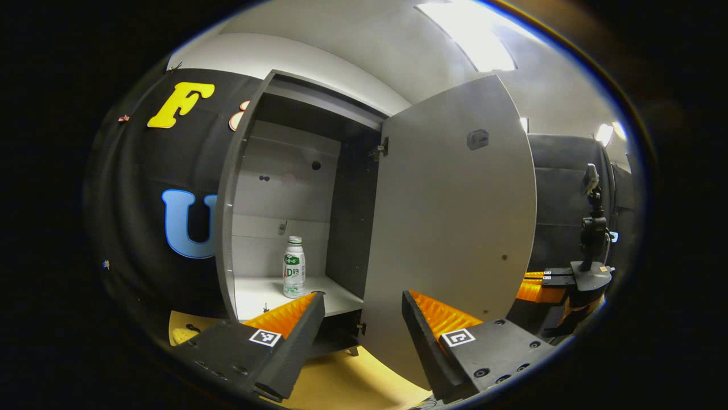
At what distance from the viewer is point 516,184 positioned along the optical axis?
204 mm

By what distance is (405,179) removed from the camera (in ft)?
1.307

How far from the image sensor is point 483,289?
223mm

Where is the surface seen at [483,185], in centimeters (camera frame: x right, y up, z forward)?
(20.0, 4.0, 25.3)

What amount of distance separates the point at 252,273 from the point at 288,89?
64.8 cm

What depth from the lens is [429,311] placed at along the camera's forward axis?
0.103 meters

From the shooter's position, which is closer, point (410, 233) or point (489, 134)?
point (489, 134)

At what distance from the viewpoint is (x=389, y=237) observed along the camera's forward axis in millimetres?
418

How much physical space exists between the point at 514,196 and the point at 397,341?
0.449 m

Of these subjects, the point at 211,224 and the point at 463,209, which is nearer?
the point at 463,209

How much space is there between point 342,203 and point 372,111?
357 millimetres

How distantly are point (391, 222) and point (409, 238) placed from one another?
0.069m

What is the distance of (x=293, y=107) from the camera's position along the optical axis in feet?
1.298

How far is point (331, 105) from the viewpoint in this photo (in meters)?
0.397

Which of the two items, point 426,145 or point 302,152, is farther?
point 302,152

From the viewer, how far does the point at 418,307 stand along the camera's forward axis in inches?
4.38

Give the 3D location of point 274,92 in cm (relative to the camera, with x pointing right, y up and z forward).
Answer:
(-20.5, 30.3, 30.6)
